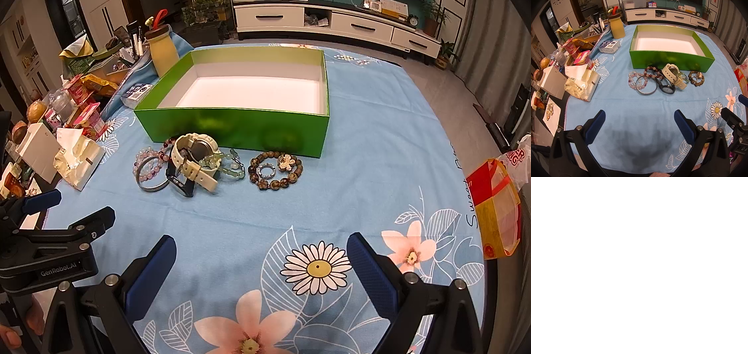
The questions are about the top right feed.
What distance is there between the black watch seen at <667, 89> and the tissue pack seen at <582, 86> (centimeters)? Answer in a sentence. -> The actual distance between the black watch seen at <667, 89> and the tissue pack seen at <582, 86> is close to 23.3 centimeters.
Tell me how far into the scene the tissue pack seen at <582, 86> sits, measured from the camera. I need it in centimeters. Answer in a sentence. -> The camera is separated from the tissue pack seen at <582, 86> by 19.8 centimeters.
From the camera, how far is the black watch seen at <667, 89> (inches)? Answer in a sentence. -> The black watch seen at <667, 89> sits 8.0 inches from the camera.
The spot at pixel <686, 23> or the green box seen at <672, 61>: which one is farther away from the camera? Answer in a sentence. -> Between the spot at pixel <686, 23> and the green box seen at <672, 61>, the greater distance from the camera belongs to the spot at pixel <686, 23>.
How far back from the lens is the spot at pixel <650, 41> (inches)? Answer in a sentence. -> The range from the camera to the spot at pixel <650, 41> is 13.4 inches.
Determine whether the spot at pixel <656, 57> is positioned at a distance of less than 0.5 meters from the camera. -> yes
